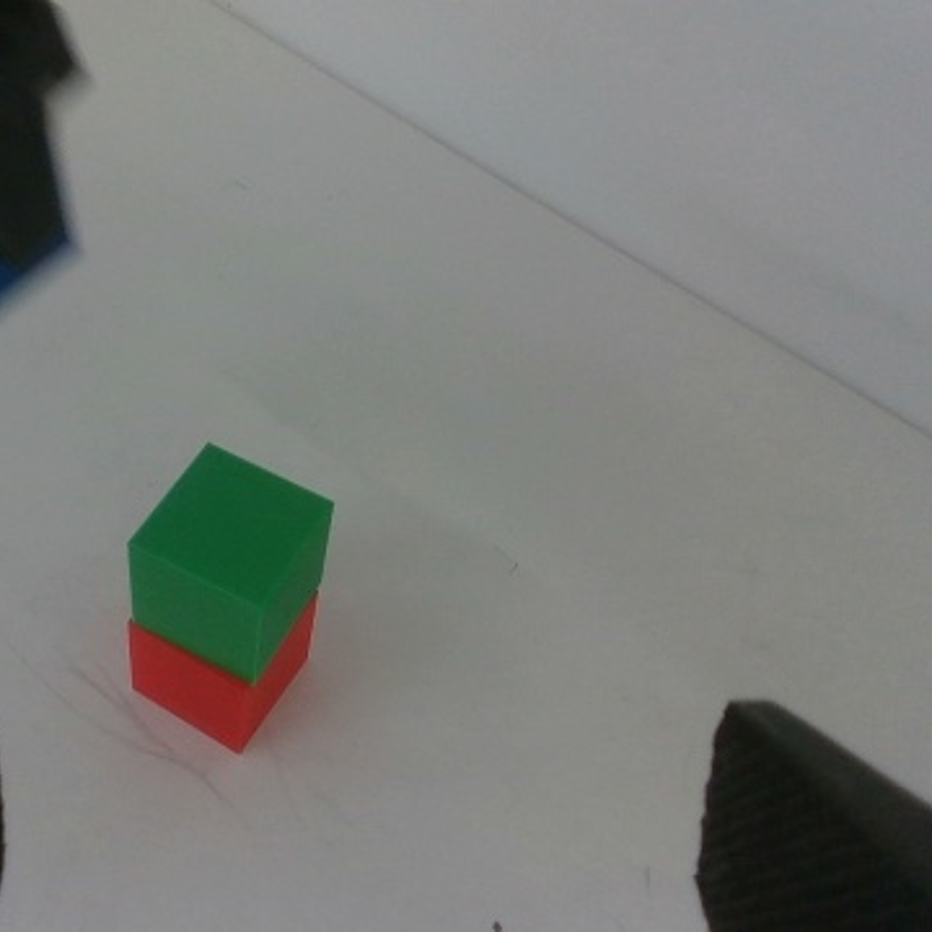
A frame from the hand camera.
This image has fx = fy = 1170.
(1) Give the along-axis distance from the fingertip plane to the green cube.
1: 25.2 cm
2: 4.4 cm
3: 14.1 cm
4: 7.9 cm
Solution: 1
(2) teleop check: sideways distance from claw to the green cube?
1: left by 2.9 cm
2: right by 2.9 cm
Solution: 1
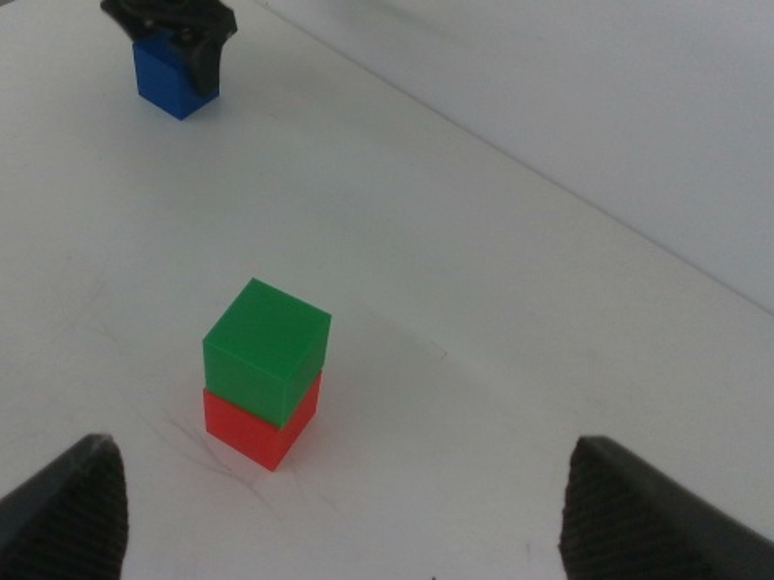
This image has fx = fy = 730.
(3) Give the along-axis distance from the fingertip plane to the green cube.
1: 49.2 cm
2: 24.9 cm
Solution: 2
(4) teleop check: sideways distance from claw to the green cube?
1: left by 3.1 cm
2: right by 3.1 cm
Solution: 1
